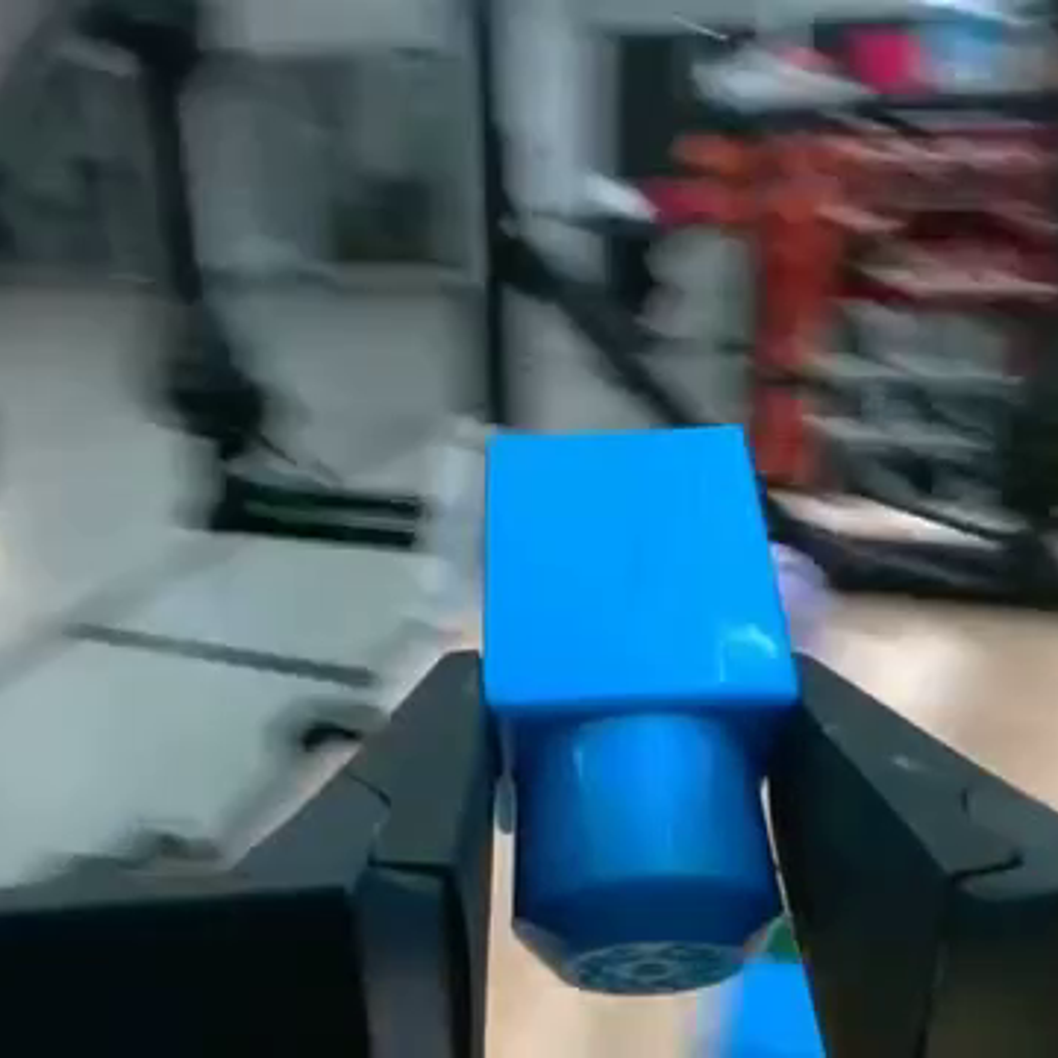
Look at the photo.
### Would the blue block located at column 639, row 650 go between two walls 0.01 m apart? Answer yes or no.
no

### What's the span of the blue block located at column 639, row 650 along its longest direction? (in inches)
2.3

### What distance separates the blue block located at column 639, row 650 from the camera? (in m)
0.092

